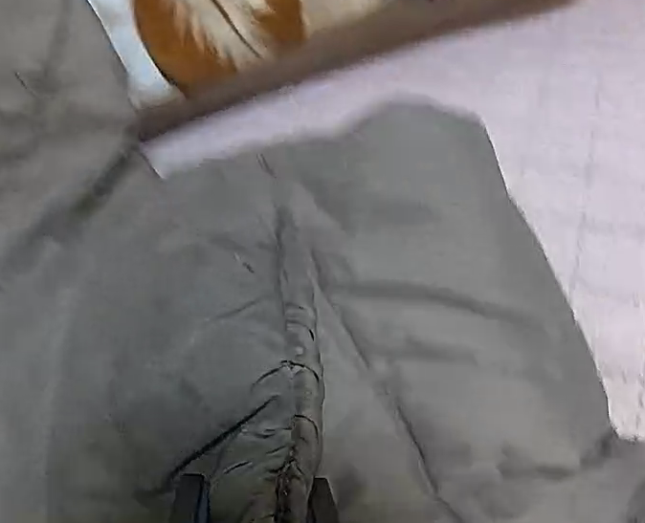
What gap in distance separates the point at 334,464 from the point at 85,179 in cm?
20.9

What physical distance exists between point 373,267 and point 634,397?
0.348 feet

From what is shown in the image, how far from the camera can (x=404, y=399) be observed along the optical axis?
0.15 meters

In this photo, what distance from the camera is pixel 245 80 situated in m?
0.38

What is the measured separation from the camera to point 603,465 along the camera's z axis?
13.5 centimetres

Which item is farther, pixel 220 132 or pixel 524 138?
pixel 220 132

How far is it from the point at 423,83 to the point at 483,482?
0.28 meters

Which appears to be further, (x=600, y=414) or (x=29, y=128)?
(x=29, y=128)

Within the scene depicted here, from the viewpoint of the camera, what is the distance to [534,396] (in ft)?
0.48

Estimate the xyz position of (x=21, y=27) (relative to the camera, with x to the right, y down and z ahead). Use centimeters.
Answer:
(-15.5, -13.1, 26.8)

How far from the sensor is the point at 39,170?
0.28 meters

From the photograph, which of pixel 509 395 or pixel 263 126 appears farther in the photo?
pixel 263 126

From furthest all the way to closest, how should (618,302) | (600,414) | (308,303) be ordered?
1. (618,302)
2. (308,303)
3. (600,414)

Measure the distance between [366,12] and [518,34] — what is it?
10.9 centimetres

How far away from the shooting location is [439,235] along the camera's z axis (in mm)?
181

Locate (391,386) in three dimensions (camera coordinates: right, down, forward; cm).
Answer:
(1.9, 3.4, 15.8)

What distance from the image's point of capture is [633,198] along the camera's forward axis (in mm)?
245

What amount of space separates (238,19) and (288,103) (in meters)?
0.07

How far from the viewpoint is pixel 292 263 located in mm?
192

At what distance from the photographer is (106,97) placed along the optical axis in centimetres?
28.9

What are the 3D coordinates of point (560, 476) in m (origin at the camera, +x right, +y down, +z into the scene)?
(0.062, 0.052, 0.134)

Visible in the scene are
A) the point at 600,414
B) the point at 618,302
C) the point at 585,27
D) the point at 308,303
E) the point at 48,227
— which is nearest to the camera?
the point at 600,414

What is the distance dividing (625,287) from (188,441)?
0.18 metres
